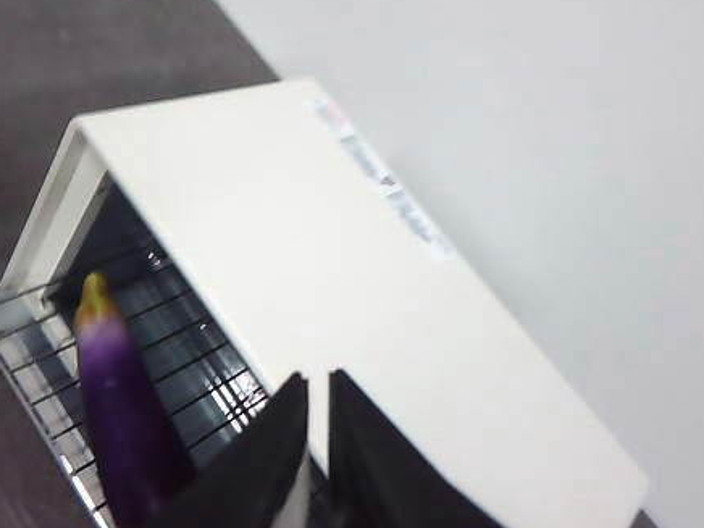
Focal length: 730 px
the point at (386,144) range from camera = 823 mm.
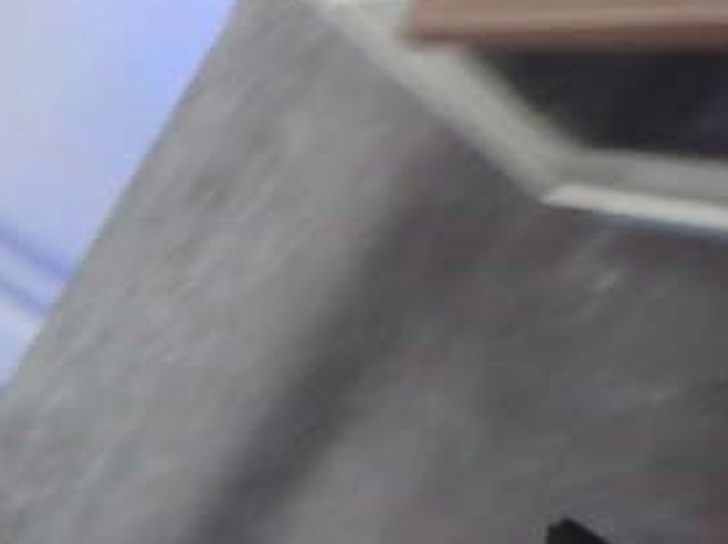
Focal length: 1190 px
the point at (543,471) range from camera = 499 mm.
